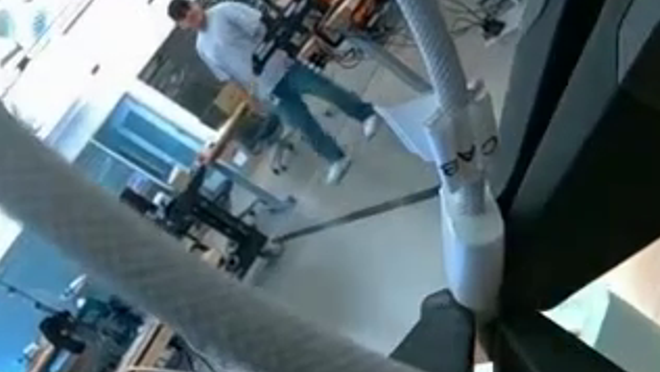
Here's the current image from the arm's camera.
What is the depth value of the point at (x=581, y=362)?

The depth is 7.5 centimetres.

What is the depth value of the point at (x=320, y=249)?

The depth is 417.8 centimetres.

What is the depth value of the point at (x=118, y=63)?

The depth is 463.7 centimetres.

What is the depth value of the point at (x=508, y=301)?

The depth is 9.7 centimetres.

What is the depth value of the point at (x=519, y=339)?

The depth is 8.3 centimetres.

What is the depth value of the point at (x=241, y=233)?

The depth is 430.0 centimetres.

